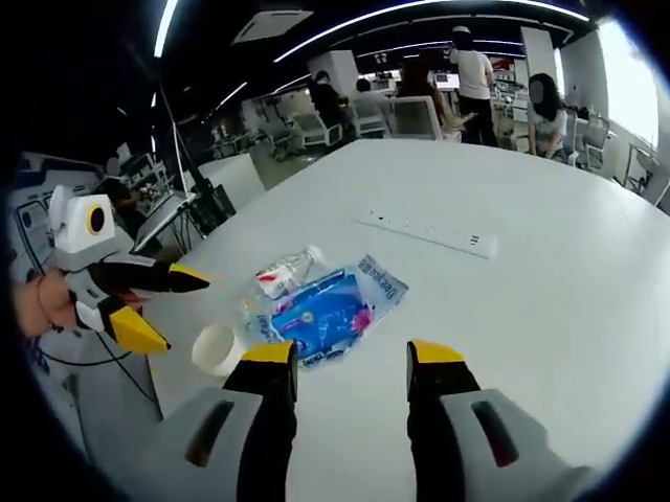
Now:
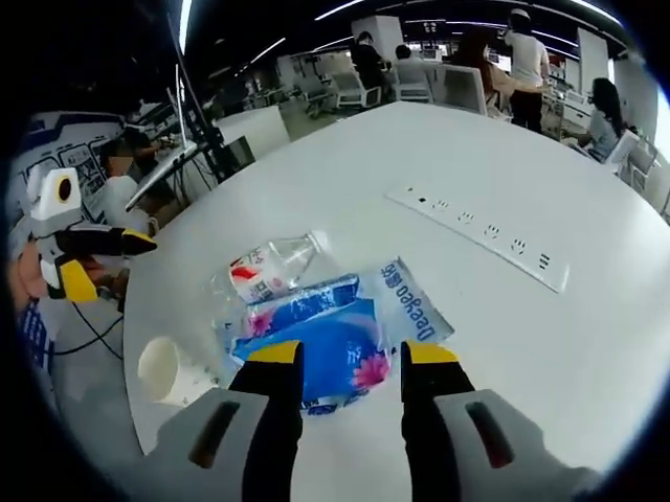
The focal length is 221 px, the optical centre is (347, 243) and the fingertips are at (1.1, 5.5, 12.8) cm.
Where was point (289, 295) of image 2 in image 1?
[299, 289]
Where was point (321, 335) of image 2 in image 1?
[326, 303]
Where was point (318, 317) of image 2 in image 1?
[323, 292]
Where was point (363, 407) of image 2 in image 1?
[361, 348]
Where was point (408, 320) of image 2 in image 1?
[379, 288]
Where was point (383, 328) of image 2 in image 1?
[364, 294]
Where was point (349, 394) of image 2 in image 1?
[350, 337]
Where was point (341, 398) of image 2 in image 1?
[346, 343]
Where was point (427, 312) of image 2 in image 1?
[390, 280]
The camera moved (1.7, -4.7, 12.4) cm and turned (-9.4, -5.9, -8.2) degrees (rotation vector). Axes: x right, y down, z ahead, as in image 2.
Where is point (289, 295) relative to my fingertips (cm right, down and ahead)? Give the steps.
In image 1: (299, 289)
Lens distortion: small
With the camera's turn undone = (299, 289) rotated by (9.4, 5.9, 8.2) degrees = (320, 246)
Parallax in y = 246 - 295 = -49 px
Pixels from centre = 246 - 243 = 3 px
Depth = (focal length * move down - pixels from centre * move ahead) / parallax = (221 * (-4.7) - 3 * 12.4) / (-49) = (-1038.7 - 37.2) / (-49) = -1075.9 / (-49) = 22.0 cm
Right of the camera ≈ -6.0 cm
Down from the camera ≈ 5.4 cm
From the fingertips = (right, down, depth) - fingertips = (-6.0, 5.4, 22.0) - (1.1, 5.5, 12.8) = (-7.1, -0.1, 9.2) cm
Between the fingers? no
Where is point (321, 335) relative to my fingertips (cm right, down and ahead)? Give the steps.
In image 1: (326, 303)
Lens distortion: small
With the camera's turn undone = (326, 303) rotated by (9.4, 5.9, 8.2) degrees = (344, 263)
Parallax in y = 263 - 335 = -72 px
Pixels from centre = 263 - 243 = 20 px
Depth = (focal length * move down - pixels from centre * move ahead) / parallax = (221 * (-4.7) - 20 * 12.4) / (-72) = (-1038.7 - 248) / (-72) = -1286.7 / (-72) = 17.9 cm
Right of the camera ≈ -2.2 cm
Down from the camera ≈ 8.0 cm
From the fingertips = (right, down, depth) - fingertips = (-2.2, 8.0, 17.9) - (1.1, 5.5, 12.8) = (-3.3, 2.5, 5.1) cm
Between the fingers? no
